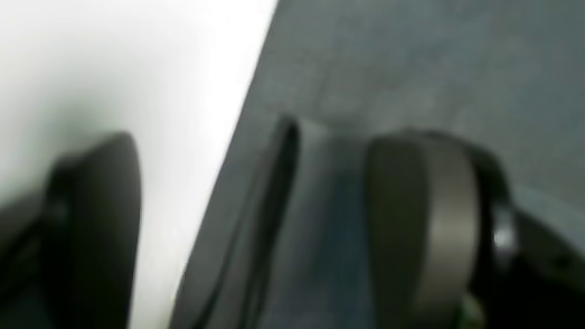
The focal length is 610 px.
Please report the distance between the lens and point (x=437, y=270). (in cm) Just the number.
8.5
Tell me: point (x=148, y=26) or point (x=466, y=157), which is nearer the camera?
point (x=466, y=157)
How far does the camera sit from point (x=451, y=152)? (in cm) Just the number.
9.2
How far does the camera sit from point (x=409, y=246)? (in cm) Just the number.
9.1
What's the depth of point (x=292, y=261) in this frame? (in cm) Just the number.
14.1
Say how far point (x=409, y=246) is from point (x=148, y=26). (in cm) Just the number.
8.7
